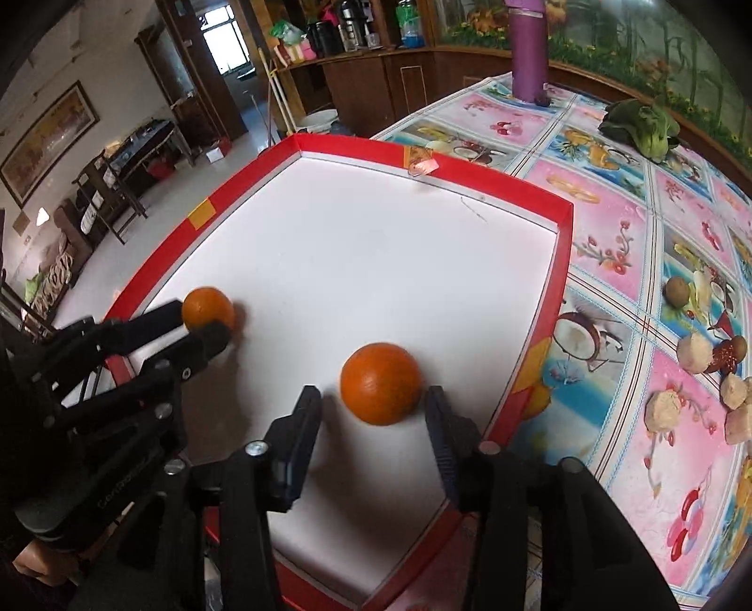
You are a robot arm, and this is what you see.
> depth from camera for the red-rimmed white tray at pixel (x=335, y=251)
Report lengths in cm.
Roughly 18.3 centimeters
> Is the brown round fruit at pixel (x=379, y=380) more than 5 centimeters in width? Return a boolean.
False
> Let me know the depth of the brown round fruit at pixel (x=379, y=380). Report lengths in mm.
Roughly 106 millimeters
